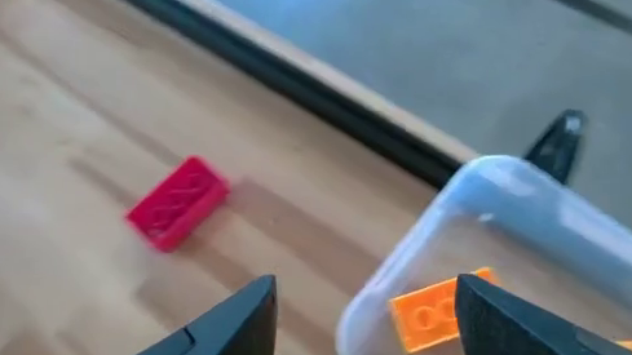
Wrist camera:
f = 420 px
Operator: Quick question, how long is the red block located at <166, 214>?
Robot: 0.063 m.
Operator: How wide is the red block located at <166, 214>, for grasping purposes?
Robot: 0.036 m.
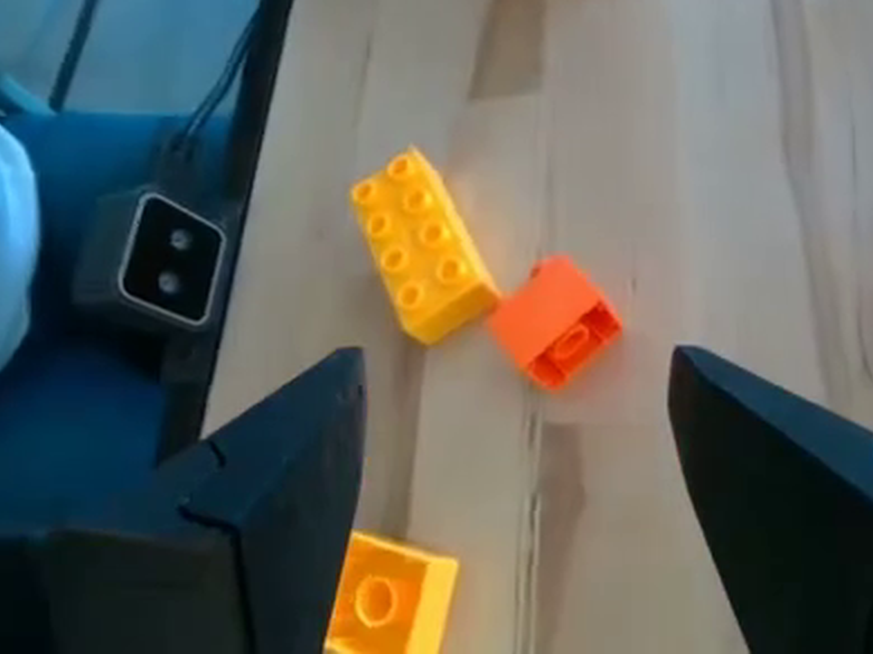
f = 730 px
Operator: How wide is the small orange block located at <556, 325>, for grasping purposes?
Robot: 0.032 m.
